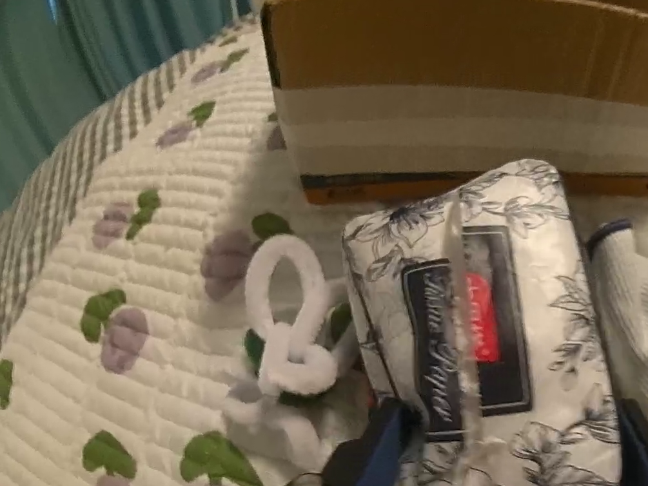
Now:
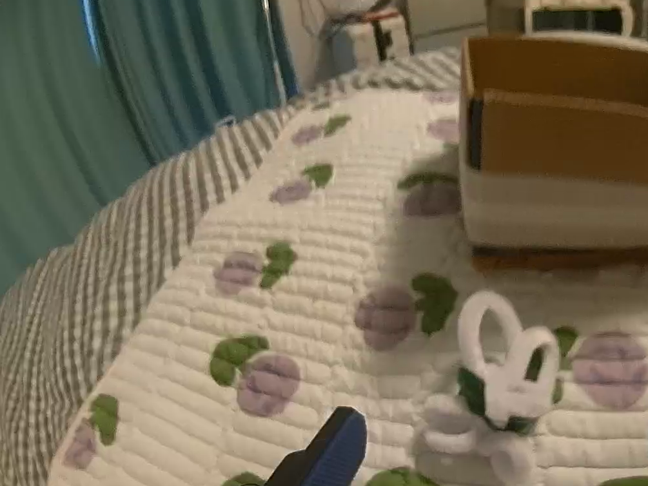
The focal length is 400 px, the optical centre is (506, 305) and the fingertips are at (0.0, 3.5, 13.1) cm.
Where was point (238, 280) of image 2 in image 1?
[109, 232]
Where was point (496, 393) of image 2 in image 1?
[269, 362]
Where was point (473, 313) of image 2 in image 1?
[263, 263]
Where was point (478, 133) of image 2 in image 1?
[272, 43]
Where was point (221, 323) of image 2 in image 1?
[93, 278]
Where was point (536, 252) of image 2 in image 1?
[372, 181]
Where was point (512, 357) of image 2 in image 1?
[302, 316]
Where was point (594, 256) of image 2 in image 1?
[444, 183]
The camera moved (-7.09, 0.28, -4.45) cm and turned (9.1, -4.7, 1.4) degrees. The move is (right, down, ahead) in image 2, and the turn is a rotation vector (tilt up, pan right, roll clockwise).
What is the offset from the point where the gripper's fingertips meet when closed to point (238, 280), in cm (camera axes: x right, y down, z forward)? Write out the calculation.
Same point in image 1: (109, 232)
Lens distortion: too large to triangulate
Estimated depth ~ 24.7 cm
Right of the camera ~ -19.9 cm
Down from the camera ~ -1.8 cm
Offset = (right, down, depth) - fingertips = (-19.9, -1.8, 24.7) - (0.0, 3.5, 13.1) = (-19.9, -5.3, 11.6) cm
Between the fingers? no
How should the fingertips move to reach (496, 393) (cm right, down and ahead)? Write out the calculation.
Same point in image 1: (269, 362)
Lens distortion: too large to triangulate
Estimated depth ~ 17.2 cm
Right of the camera = (x - centre x) * depth / focal length = (496 - 506) * 17.2 / 400 = -0.4 cm
Down from the camera = (y - centre y) * depth / focal length = (393 - 305) * 17.2 / 400 = 3.8 cm
Offset = (right, down, depth) - fingertips = (-0.4, 3.8, 17.2) - (0.0, 3.5, 13.1) = (-0.4, 0.3, 4.1) cm
Between the fingers? no
